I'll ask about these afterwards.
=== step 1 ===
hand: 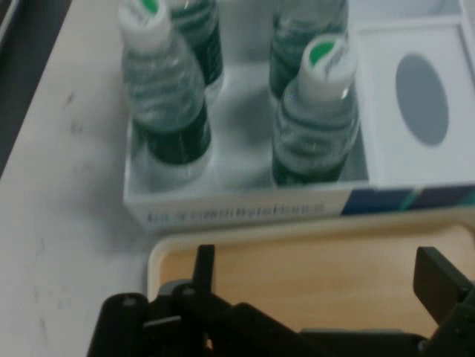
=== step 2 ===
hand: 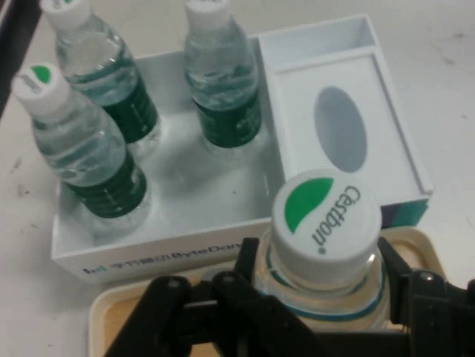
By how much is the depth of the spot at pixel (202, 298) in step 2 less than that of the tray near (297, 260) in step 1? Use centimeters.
26.5cm
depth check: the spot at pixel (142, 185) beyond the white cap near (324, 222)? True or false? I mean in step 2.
true
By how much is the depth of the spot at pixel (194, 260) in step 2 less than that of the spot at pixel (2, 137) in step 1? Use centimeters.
9.7cm
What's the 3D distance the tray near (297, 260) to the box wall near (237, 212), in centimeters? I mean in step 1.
7.1cm
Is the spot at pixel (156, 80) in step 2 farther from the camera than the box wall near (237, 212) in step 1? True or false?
true
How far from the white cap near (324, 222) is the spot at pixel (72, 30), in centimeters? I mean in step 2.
27.6cm
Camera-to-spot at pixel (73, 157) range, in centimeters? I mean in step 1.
45.4cm
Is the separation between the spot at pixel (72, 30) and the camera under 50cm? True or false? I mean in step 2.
true
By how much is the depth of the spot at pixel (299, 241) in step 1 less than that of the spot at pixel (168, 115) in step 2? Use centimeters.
9.2cm
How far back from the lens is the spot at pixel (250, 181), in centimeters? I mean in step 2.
44.6cm
